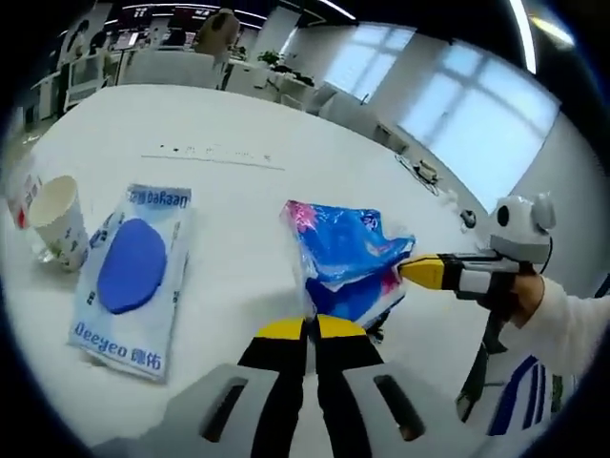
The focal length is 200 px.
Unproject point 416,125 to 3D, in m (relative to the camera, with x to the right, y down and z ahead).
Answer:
(1.350, -1.290, 2.058)

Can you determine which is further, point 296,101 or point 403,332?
point 296,101

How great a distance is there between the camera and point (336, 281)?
121 mm

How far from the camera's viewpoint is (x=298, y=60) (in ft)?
13.540

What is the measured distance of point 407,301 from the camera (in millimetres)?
309

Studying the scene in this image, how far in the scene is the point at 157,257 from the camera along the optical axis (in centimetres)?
16.1

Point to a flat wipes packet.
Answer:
(133, 277)

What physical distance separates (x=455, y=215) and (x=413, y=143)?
1477mm

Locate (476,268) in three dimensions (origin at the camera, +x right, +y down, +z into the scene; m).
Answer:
(0.151, 0.038, 0.135)

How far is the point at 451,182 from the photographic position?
1792 mm

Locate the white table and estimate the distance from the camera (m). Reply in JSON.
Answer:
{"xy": [229, 134], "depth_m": 0.415}

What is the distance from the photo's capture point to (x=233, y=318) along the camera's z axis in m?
0.175

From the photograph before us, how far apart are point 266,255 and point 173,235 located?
0.117 meters

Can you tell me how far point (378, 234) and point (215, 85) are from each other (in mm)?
2859

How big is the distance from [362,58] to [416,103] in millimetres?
1604

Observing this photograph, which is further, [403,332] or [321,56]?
[321,56]

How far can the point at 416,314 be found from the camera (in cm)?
29.5

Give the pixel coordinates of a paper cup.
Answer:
(57, 219)

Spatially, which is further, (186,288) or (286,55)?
(286,55)

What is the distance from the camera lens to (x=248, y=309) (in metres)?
0.189
